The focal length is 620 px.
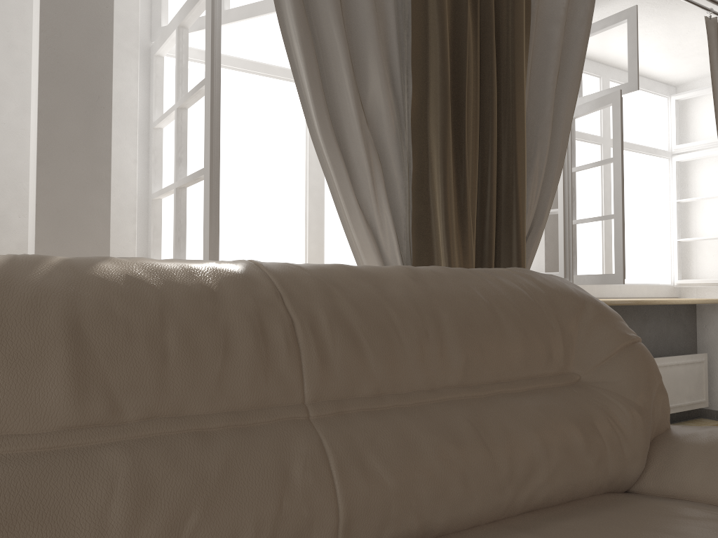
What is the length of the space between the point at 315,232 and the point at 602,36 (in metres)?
2.11

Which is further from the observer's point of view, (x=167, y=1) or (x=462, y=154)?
(x=167, y=1)

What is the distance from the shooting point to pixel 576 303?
1358mm

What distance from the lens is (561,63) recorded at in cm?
250

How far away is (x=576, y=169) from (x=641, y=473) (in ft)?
7.22

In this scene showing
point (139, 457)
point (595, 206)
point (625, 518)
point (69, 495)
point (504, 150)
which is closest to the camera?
point (69, 495)

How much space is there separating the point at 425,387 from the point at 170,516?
474mm

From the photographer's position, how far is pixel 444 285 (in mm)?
1227

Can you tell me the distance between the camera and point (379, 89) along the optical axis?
1.96 m

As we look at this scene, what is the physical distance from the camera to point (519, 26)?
219 centimetres

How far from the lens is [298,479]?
0.83 meters

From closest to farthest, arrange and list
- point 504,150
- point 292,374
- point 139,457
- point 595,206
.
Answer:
point 139,457 < point 292,374 < point 504,150 < point 595,206

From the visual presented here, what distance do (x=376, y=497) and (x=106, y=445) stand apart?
0.37m

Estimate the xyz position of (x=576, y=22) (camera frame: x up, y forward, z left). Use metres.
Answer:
(1.00, 2.53, -0.88)

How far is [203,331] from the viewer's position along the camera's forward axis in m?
0.88

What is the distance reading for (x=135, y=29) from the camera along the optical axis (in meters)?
2.28

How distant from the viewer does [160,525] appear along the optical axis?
716 millimetres

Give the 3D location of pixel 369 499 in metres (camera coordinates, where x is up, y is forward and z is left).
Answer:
(-0.32, 0.87, -0.01)

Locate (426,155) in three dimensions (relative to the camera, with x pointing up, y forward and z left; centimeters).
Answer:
(36, 198, -22)

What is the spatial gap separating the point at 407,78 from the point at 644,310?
2.63m

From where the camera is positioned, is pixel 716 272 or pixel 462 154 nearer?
pixel 462 154

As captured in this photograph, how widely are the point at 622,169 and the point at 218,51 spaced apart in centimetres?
196

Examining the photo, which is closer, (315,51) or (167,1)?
(315,51)
